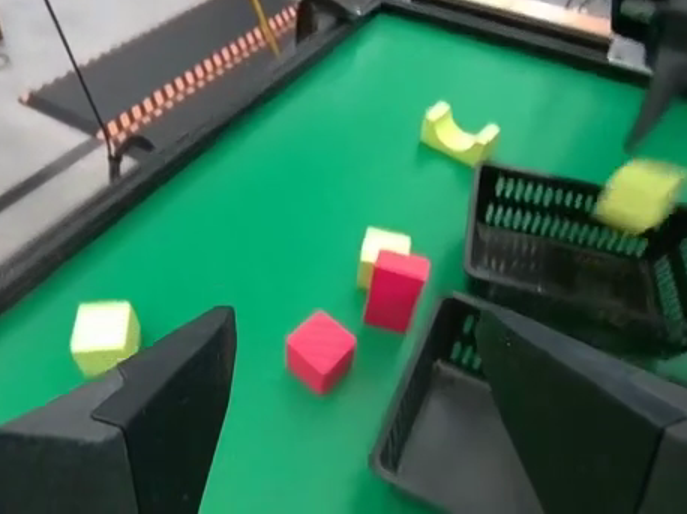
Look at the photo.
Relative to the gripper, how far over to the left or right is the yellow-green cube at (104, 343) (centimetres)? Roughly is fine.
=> That's 13 centimetres to the left.
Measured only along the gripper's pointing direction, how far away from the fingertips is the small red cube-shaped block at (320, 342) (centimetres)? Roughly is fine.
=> Close to 14 centimetres.
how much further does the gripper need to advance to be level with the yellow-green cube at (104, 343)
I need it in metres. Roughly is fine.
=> 0.14 metres ahead.
